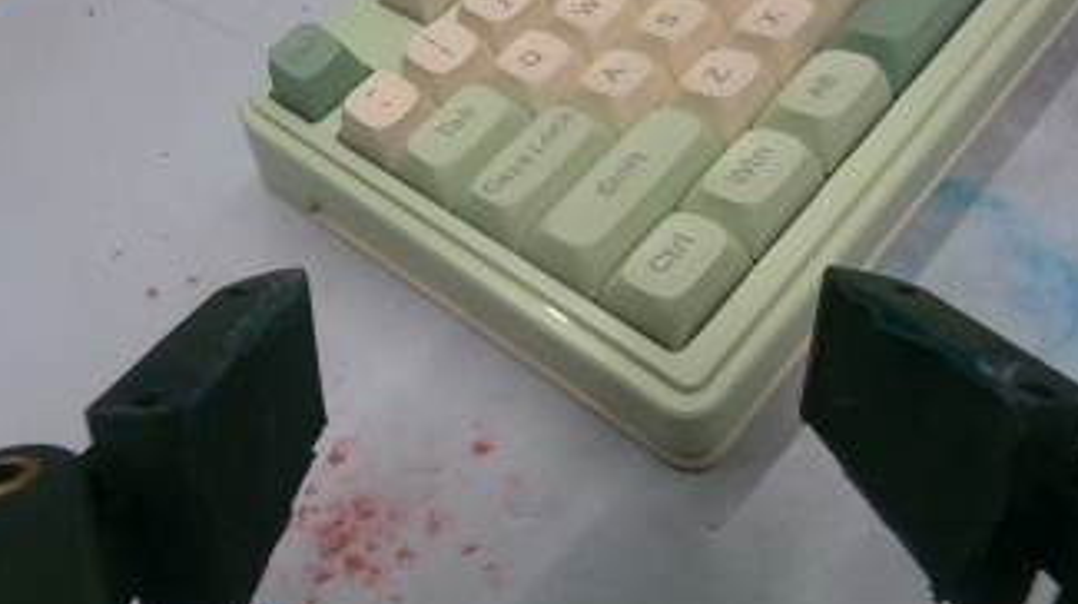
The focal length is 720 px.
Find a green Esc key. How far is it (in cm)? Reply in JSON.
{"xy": [313, 68], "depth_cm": 16.3}
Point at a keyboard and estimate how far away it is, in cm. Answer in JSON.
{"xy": [608, 141], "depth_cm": 14.4}
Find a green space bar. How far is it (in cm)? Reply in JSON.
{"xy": [907, 21], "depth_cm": 13.9}
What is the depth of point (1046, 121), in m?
0.152
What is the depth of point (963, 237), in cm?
14.4
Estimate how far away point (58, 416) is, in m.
0.180
